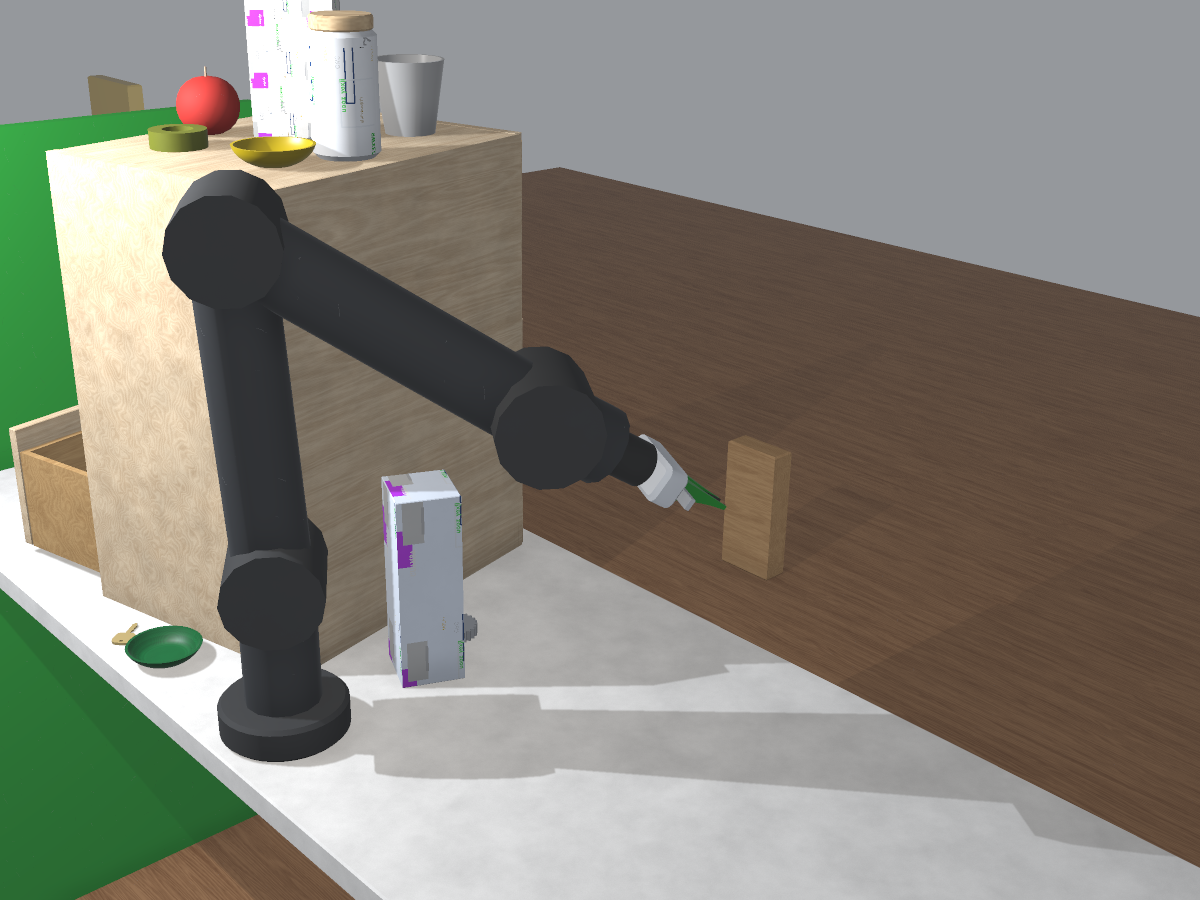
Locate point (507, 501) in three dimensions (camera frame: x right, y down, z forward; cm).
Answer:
(-11.3, 6.3, 174.6)

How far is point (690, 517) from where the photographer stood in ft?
11.95

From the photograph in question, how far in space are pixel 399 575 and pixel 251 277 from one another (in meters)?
0.37

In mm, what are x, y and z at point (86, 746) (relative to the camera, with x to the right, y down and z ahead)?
(-792, 457, 2203)

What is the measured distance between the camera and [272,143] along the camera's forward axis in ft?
4.73

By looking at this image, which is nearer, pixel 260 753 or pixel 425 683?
pixel 260 753

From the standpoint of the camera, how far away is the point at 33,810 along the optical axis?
2.17 m

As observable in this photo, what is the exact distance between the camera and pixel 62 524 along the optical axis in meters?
1.69

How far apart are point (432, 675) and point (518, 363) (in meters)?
0.41

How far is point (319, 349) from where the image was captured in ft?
4.61

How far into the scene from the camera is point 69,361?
2.00 m

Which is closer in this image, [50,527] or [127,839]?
[50,527]

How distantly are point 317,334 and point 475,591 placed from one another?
1.760ft

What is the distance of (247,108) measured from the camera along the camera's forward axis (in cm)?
207.8

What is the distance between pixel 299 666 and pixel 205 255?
1.340 feet

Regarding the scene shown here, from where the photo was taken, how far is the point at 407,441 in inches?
61.23

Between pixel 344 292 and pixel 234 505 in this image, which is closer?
pixel 344 292
